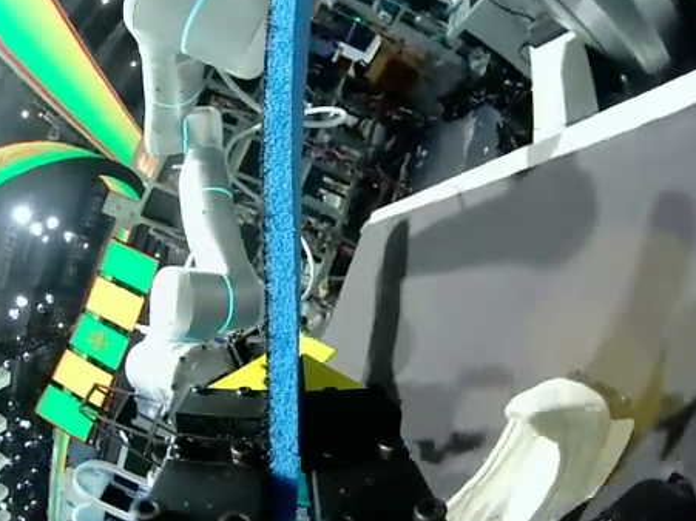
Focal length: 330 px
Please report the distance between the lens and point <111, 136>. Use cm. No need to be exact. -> 442
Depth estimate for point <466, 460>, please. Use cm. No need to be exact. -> 31
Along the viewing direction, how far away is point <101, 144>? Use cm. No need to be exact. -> 423
